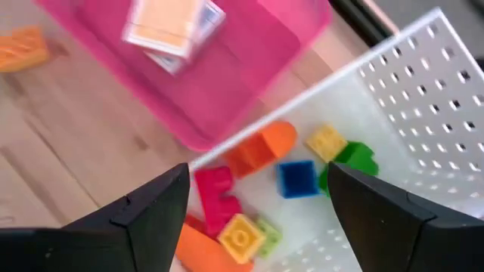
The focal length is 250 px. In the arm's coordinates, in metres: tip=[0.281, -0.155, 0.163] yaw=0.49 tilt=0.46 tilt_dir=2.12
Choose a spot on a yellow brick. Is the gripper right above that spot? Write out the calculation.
Yellow brick: pixel (240, 237)
Where the gripper would land: (255, 168)
Gap right in the image ≈ -0.014 m
Gap up in the image ≈ -0.069 m
Image right, in the arm's axes = (cos(yaw), sin(yaw)) = (cos(0.49), sin(0.49)) = (0.882, 0.471)
Image up, in the arm's axes = (-sin(yaw), cos(yaw)) = (-0.471, 0.882)
Move = gap right · image right + gap up · image up = -0.014 · (0.882, 0.471) + (-0.069) · (-0.471, 0.882) = (0.020, -0.067) m
Goal = tip + move = (0.281, -0.155) + (0.020, -0.067) = (0.301, -0.222) m
Distance to move = √(0.020² + (-0.067)²) = 0.070 m
Lined up (within 0.02 m)? 0.070 ≥ 0.02, so no
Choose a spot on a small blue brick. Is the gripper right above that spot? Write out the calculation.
Small blue brick: pixel (296, 172)
Where the gripper would land: (255, 168)
Gap right in the image ≈ 0.041 m
Gap up in the image ≈ -0.005 m
Image right, in the arm's axes = (cos(yaw), sin(yaw)) = (cos(0.49), sin(0.49)) = (0.882, 0.471)
Image up, in the arm's axes = (-sin(yaw), cos(yaw)) = (-0.471, 0.882)
Move = gap right · image right + gap up · image up = 0.041 · (0.882, 0.471) + (-0.005) · (-0.471, 0.882) = (0.039, 0.015) m
Goal = tip + move = (0.281, -0.155) + (0.039, 0.015) = (0.320, -0.140) m
Distance to move = √(0.039² + 0.015²) = 0.042 m
Lined up (within 0.02 m)? 0.042 ≥ 0.02, so no
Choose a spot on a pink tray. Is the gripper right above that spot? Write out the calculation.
Pink tray: pixel (199, 101)
Where the gripper would land: (255, 168)
Gap right in the image ≈ -0.063 m
Gap up in the image ≈ 0.075 m
Image right, in the arm's axes = (cos(yaw), sin(yaw)) = (cos(0.49), sin(0.49)) = (0.882, 0.471)
Image up, in the arm's axes = (-sin(yaw), cos(yaw)) = (-0.471, 0.882)
Move = gap right · image right + gap up · image up = -0.063 · (0.882, 0.471) + 0.075 · (-0.471, 0.882) = (-0.091, 0.036) m
Goal = tip + move = (0.281, -0.155) + (-0.091, 0.036) = (0.190, -0.119) m
Distance to move = √((-0.091)² + 0.036²) = 0.098 m
Lined up (within 0.02 m)? 0.098 ≥ 0.02, so no
